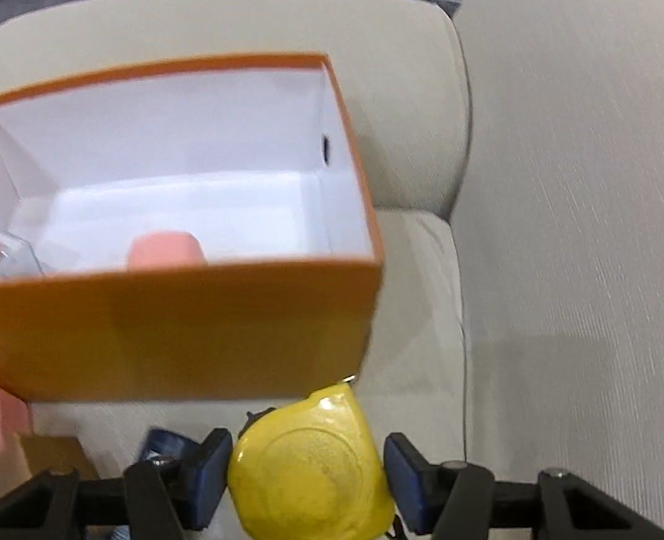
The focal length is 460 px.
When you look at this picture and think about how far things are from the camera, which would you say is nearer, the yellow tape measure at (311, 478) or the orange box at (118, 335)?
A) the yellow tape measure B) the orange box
A
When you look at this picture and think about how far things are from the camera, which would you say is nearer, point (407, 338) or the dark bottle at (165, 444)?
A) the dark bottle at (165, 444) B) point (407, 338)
A
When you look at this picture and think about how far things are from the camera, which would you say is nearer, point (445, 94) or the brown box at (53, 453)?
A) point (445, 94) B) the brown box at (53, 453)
B
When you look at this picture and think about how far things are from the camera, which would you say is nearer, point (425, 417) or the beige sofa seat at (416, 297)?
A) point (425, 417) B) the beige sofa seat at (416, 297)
A
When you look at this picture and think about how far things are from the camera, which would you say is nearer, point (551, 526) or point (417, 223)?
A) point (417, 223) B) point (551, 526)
B
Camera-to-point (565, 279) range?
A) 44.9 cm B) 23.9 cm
B
